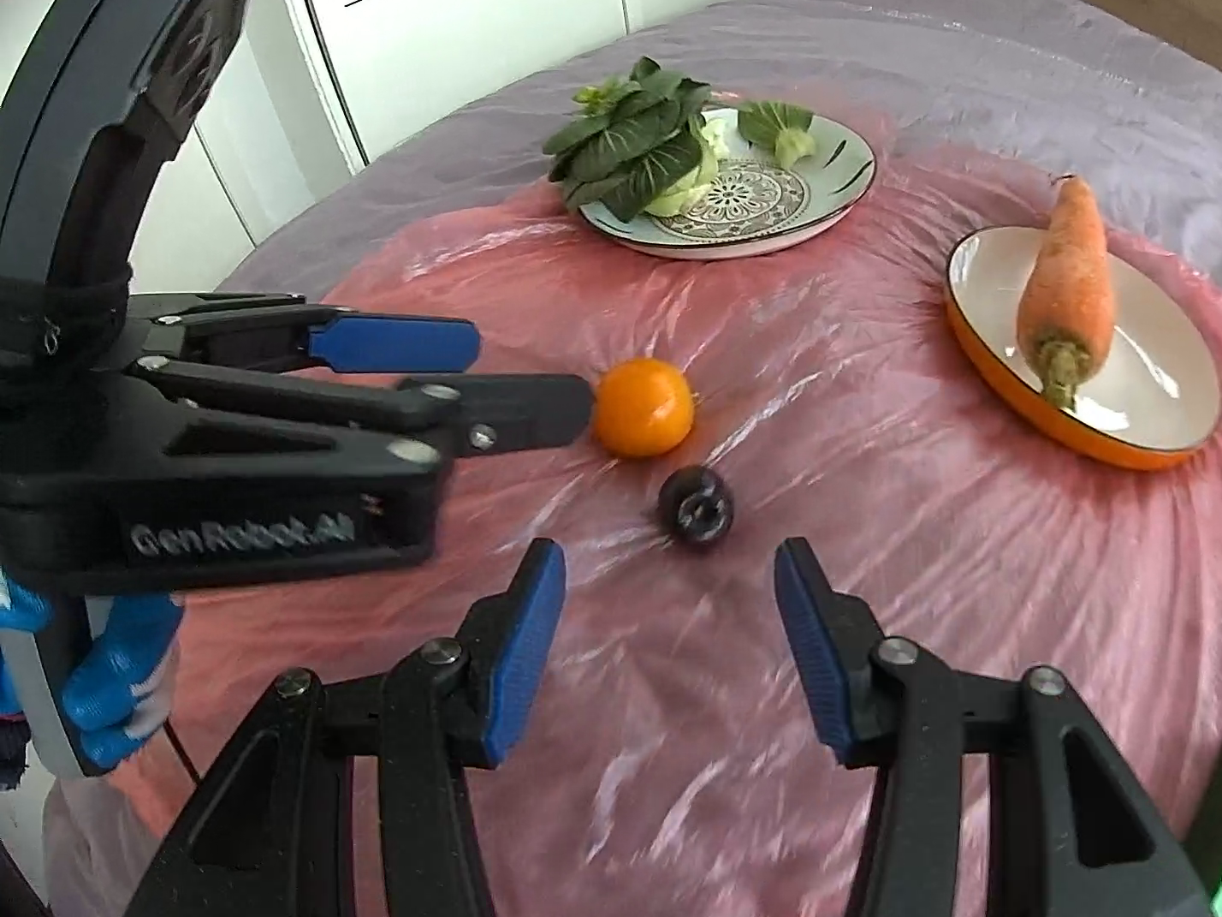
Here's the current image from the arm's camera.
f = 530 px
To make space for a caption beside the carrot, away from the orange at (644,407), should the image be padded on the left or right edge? Right.
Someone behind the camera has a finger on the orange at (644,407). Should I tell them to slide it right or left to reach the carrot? Right.
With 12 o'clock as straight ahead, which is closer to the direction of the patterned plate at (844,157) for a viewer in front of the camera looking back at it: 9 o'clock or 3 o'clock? 9 o'clock.
